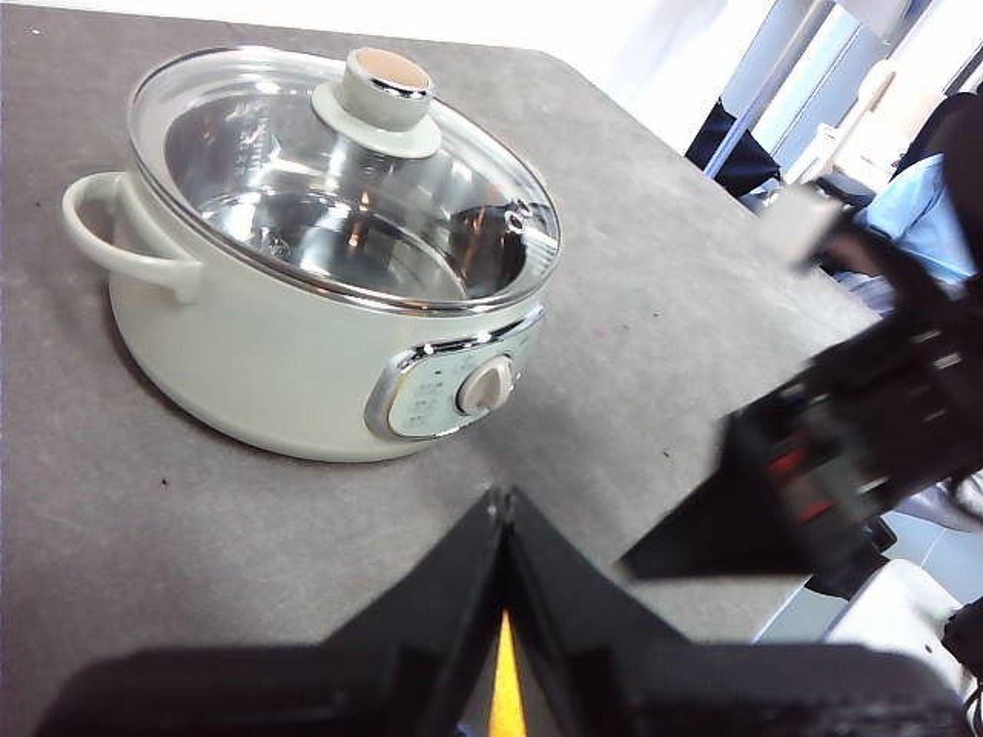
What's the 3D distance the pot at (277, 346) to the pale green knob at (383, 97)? 5.3in
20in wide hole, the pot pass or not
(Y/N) Y
